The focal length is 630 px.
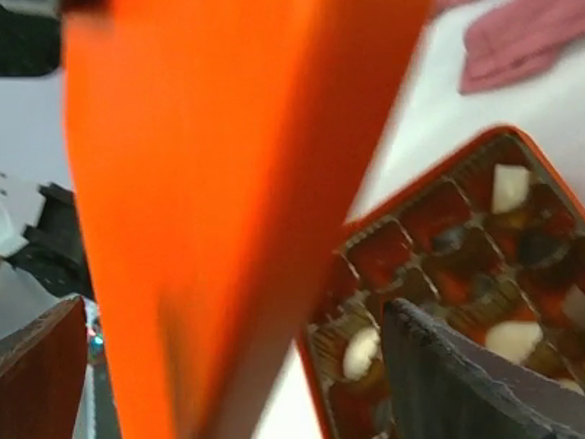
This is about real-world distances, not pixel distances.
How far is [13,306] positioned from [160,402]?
32.11 inches

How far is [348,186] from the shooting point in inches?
2.91

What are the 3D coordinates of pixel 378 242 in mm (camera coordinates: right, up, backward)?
(56, -16, -425)

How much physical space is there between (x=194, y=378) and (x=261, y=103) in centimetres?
5.3

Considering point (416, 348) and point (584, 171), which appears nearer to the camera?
point (416, 348)

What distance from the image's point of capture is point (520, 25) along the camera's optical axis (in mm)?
459

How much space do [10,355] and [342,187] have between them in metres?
0.07

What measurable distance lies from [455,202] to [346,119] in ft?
1.16

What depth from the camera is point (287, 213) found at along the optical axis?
0.08m

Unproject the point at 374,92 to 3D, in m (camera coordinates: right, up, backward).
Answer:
(0.008, 0.013, -0.067)

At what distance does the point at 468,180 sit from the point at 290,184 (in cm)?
34.8

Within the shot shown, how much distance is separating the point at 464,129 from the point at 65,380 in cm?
41.4

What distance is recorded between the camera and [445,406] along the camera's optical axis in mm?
101

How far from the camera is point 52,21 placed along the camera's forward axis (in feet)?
1.08

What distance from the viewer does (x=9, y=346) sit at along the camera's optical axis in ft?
0.35

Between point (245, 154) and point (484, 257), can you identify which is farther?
point (484, 257)

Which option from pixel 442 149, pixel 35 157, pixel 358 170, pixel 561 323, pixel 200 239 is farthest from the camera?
pixel 35 157

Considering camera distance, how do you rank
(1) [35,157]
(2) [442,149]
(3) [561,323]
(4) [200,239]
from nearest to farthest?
1. (4) [200,239]
2. (3) [561,323]
3. (2) [442,149]
4. (1) [35,157]

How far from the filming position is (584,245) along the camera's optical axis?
1.084 feet

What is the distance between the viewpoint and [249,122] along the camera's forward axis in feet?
0.26

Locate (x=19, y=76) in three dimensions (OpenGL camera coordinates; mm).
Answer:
(-163, 86, -362)

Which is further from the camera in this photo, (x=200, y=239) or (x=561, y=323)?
(x=561, y=323)

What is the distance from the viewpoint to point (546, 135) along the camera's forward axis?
43.4 cm
